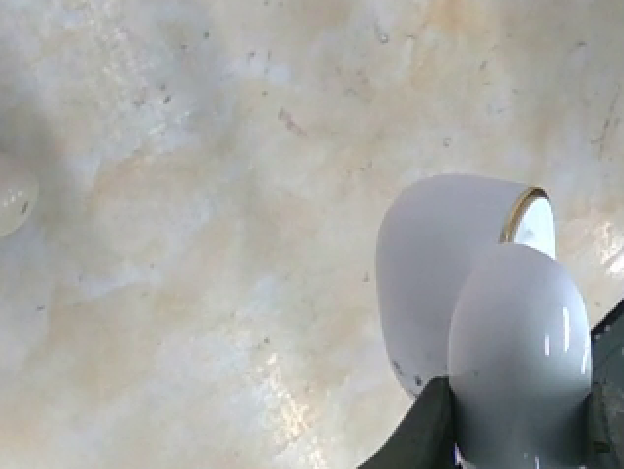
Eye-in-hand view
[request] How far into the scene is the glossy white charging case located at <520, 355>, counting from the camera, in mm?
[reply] 123
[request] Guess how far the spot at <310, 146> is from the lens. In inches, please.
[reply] 10
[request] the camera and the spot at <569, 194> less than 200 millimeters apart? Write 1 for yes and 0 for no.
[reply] 0
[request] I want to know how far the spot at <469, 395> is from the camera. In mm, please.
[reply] 129
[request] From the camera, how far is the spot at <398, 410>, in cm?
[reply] 31
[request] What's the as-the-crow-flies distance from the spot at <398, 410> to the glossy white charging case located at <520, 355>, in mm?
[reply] 191
